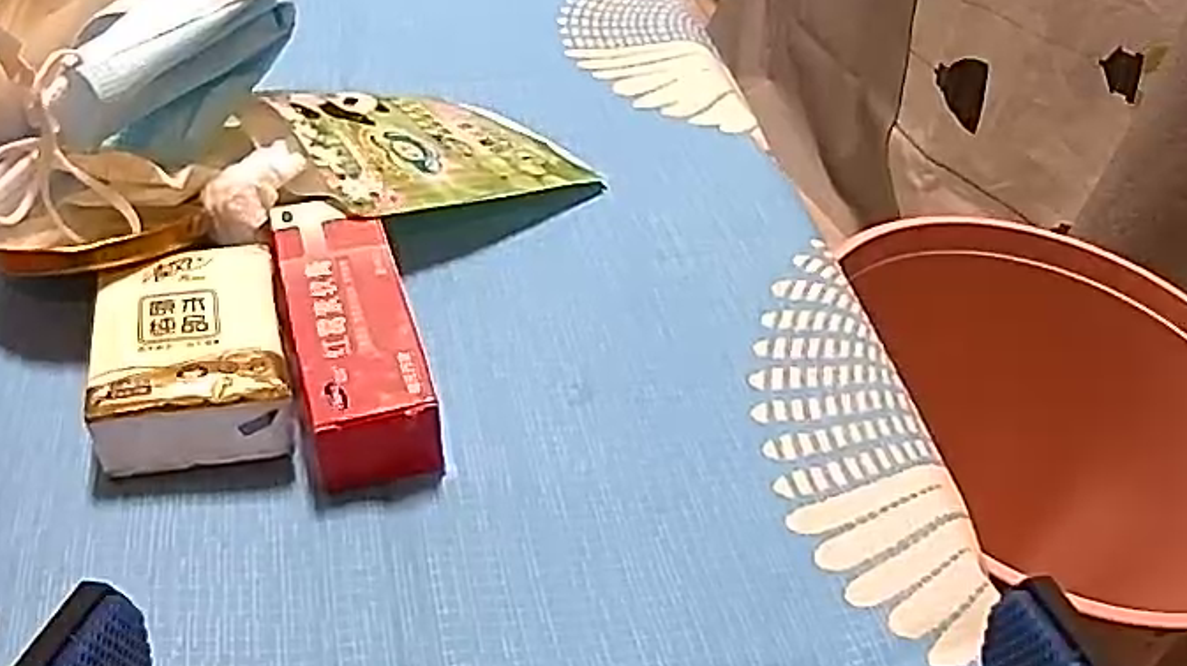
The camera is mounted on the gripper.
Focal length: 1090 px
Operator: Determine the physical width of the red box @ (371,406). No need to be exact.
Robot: 3 cm
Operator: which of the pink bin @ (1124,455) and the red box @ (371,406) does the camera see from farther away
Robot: the pink bin
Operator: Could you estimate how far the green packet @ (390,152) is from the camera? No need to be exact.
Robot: 37 cm
